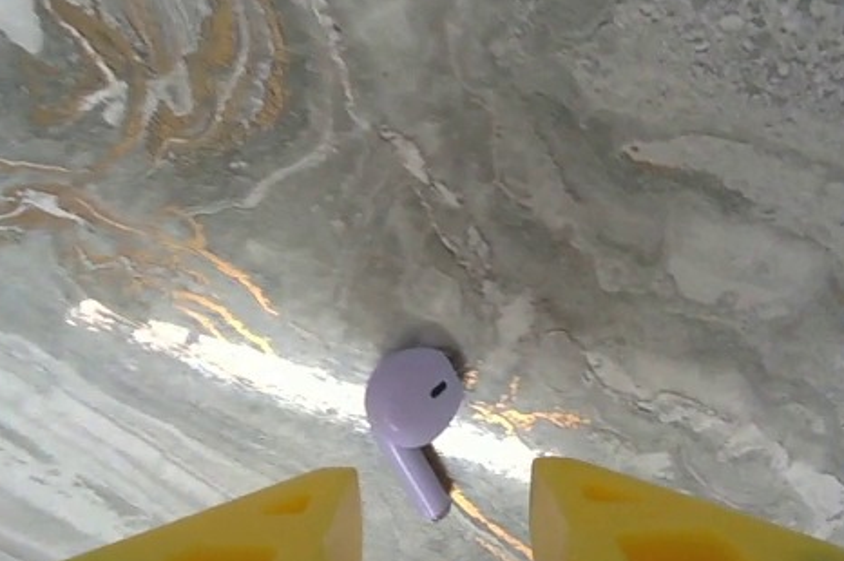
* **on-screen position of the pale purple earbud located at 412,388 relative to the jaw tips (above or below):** Above.
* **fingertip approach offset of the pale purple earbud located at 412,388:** 2.9 centimeters.
